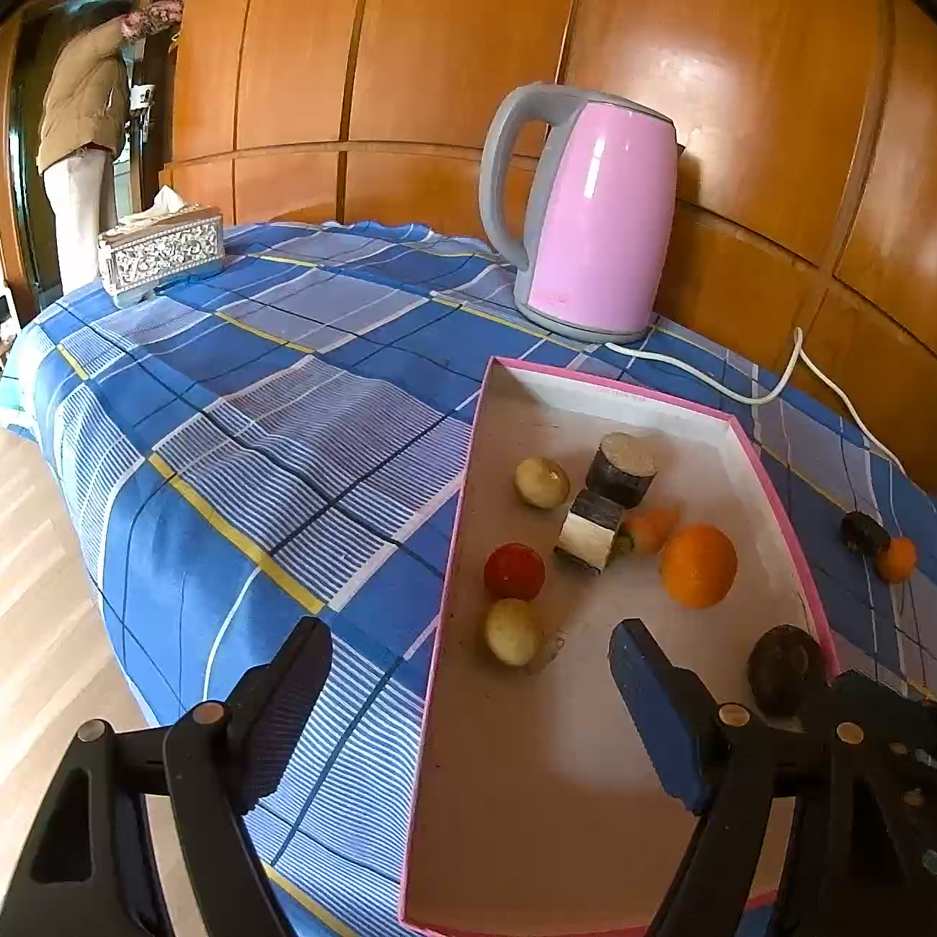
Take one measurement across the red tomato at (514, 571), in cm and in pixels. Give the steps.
Real size ≈ 2.6 cm
Edges: (483, 571), (545, 571)
Size in the image = 545 - 483 = 62 px
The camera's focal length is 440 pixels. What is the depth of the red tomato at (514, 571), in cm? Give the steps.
Depth = focal length · real size / size in the image = 440 · 2.6 / 62 = 18.5 cm
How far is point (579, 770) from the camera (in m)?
0.14
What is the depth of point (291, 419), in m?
0.26
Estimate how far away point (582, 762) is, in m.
0.14
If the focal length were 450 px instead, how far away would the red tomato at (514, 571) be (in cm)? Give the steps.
Depth = focal length · real size / size in the image = 450 · 2.6 / 62 = 18.9 cm
